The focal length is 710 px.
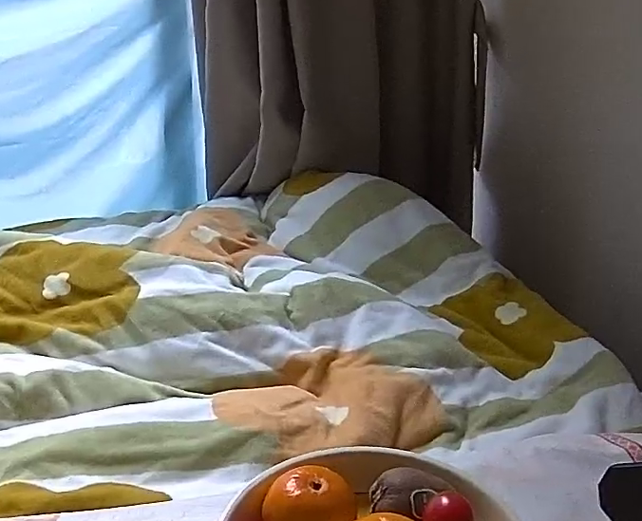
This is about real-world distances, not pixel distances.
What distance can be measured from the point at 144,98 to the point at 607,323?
1.07 m

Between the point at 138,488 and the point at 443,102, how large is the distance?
3.751 feet

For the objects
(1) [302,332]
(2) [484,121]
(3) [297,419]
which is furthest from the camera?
(2) [484,121]

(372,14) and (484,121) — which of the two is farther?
(484,121)

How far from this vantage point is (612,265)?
4.024 ft

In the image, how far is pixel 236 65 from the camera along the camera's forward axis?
134.4 cm

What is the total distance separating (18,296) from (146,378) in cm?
27.9

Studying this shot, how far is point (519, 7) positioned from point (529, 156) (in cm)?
31.0

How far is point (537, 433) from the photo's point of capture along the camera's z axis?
0.81m

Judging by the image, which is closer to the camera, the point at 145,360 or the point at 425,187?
the point at 145,360

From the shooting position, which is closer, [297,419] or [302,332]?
[297,419]

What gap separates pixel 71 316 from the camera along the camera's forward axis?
956 mm

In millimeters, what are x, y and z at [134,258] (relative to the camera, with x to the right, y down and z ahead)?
(-281, -5, 1050)

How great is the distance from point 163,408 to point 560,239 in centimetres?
89.7

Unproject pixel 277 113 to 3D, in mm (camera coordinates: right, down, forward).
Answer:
(-72, -279, 1326)

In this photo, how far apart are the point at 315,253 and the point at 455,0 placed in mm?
670

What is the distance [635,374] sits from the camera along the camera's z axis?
1.18m

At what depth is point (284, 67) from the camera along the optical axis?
130.5 cm

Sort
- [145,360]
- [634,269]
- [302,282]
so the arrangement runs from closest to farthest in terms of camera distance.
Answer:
1. [145,360]
2. [302,282]
3. [634,269]

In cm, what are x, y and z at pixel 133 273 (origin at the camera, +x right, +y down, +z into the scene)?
(-27.2, 1.7, 101.2)

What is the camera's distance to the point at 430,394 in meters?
0.87

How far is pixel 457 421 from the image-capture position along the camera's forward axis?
850 millimetres

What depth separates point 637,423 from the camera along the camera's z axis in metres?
0.81
